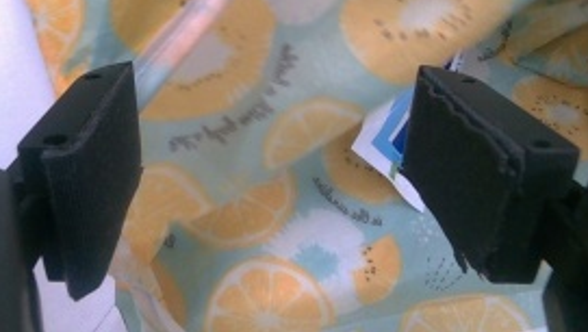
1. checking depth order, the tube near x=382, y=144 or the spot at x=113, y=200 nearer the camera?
The spot at x=113, y=200, I think.
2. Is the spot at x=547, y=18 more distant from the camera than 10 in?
No
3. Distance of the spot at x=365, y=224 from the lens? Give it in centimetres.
About 20 cm from the camera.
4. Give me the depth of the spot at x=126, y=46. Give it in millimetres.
149 mm, roughly.
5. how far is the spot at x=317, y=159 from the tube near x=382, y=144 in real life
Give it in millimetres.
It comes to 28 mm.
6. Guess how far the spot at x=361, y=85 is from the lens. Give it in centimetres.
16 cm.
